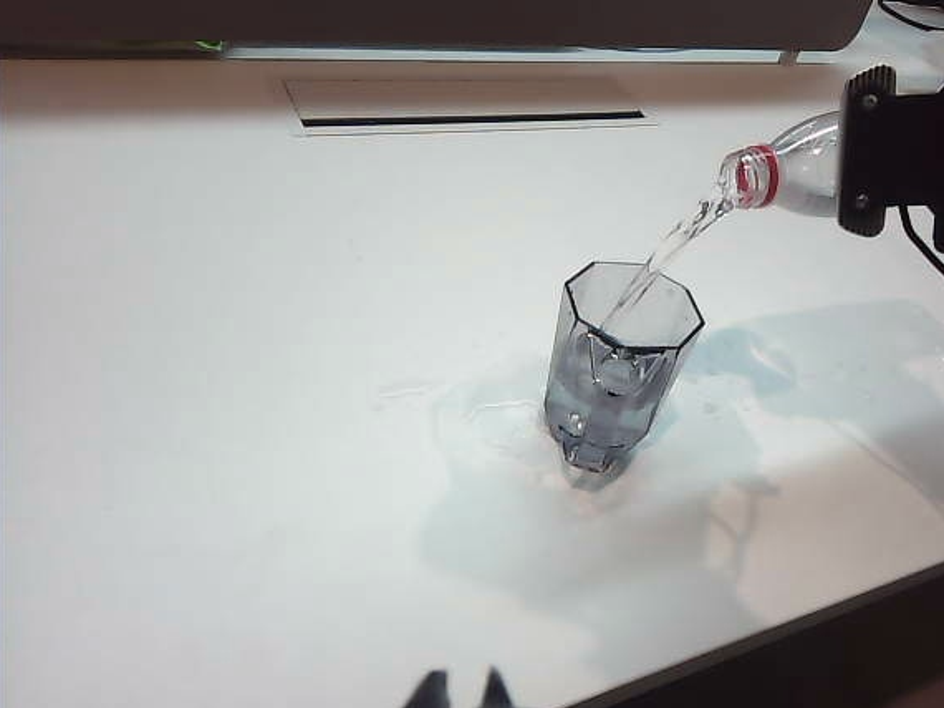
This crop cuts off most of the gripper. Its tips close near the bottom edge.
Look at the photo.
Would you say the bottle is left or right of the gripper? right
How much farther forward along the tool axis is the bottle than the fingertips? 37.2 centimetres
